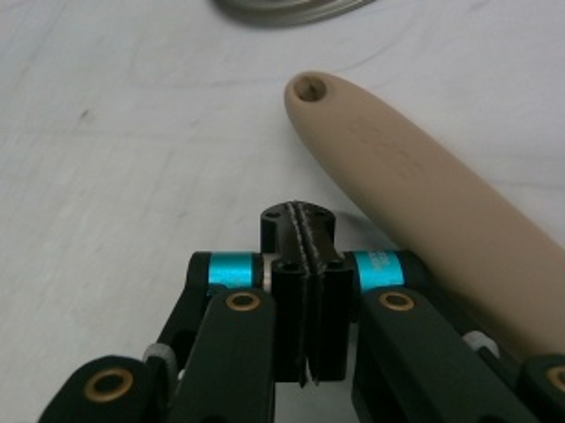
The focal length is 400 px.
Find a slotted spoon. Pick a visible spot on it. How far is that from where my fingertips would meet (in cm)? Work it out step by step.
Where the fingertips would meet: at (285, 244), depth ~ 11.2 cm
Slotted spoon: at (455, 222), depth ~ 7.4 cm
Ahead = object depth - fingertip depth = 7.4 - 11.2 = -3.8 cm
Right of the fingertips ~ 2.8 cm
Down from the fingertips ~ -0.6 cm
Straight-line distance = sqrt(ahead**2 + right**2 + down**2) = sqrt((-3.8)**2 + 2.8**2 + (-0.6)**2) = 4.8 cm
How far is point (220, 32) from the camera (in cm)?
17.3
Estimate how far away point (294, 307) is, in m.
0.075
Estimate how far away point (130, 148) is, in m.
0.175
